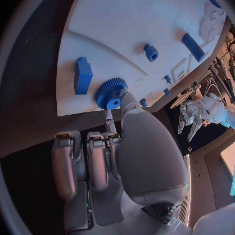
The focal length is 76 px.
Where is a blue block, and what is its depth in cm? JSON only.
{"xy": [82, 75], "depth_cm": 5.2}
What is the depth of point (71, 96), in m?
0.09
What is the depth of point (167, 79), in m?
0.18
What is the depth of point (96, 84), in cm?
9.7
